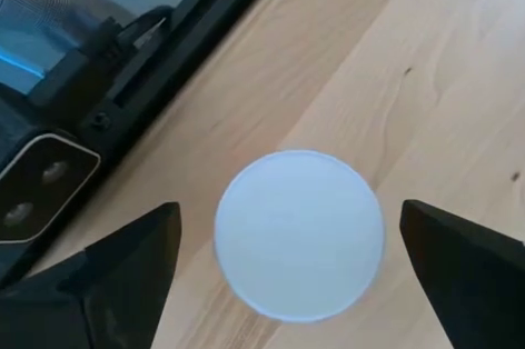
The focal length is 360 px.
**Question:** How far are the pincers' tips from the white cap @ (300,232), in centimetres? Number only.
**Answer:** 1.7

